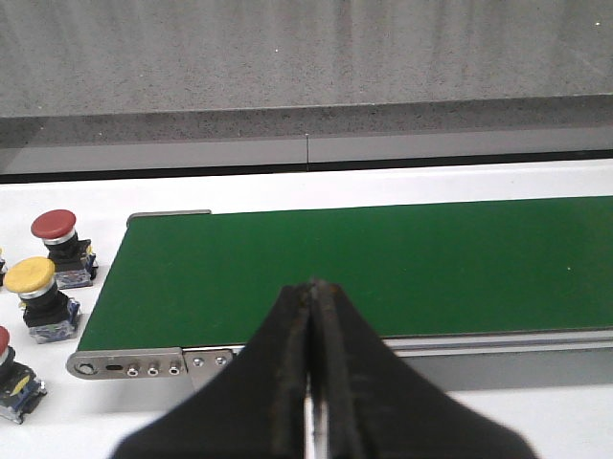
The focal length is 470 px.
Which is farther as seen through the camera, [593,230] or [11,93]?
[11,93]

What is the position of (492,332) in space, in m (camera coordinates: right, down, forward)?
(0.130, 0.086, 0.334)

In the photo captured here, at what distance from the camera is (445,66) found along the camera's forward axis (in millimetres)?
638

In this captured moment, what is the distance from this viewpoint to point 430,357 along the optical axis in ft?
1.141

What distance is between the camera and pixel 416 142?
0.601 metres

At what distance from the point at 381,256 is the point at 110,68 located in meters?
0.495

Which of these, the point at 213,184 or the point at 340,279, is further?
the point at 213,184

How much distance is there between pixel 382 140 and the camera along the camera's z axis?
59.8 cm

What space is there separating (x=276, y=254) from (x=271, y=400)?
340 mm

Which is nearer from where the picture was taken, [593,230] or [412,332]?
[412,332]

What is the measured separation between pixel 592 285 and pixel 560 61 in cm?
39.4

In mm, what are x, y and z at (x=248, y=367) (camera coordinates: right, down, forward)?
(-9, 25, 74)

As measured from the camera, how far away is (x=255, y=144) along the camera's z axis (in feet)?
1.967

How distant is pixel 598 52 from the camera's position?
658mm

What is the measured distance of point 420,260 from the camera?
1.283ft

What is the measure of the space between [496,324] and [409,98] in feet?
1.044

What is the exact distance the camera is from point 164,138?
0.585m

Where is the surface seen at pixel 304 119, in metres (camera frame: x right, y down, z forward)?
(-0.004, -0.111, 0.573)

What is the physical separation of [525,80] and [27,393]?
0.616m

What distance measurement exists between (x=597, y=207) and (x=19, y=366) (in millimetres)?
498

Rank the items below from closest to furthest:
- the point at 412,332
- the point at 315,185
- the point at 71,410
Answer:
the point at 412,332 < the point at 71,410 < the point at 315,185

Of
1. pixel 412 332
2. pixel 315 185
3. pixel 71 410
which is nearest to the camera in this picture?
pixel 412 332

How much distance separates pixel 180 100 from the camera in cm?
58.3
